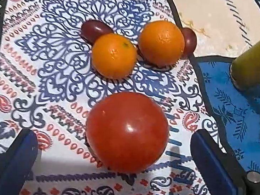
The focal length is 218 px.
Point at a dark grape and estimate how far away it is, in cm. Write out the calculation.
Pixel: (95, 30)
Edge pixels: (82, 37), (104, 23)
Apparent span = √((104 - 82)² + (37 - 23)²) = 26 px
Real span ≈ 2.1 cm
Distance = focal length × real span / apparent span = 218 × 2.1 / 26 = 17.6 cm
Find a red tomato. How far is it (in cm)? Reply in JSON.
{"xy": [127, 131], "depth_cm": 10.5}
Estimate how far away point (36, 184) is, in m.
0.109
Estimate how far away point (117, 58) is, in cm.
15.0
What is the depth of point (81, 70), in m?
0.162
